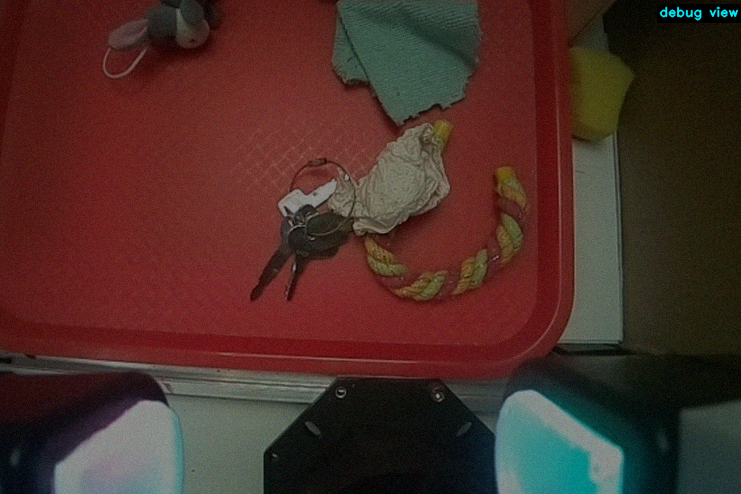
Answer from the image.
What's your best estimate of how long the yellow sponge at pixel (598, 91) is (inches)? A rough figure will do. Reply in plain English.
At its longest, the yellow sponge at pixel (598, 91) measures roughly 2 in.
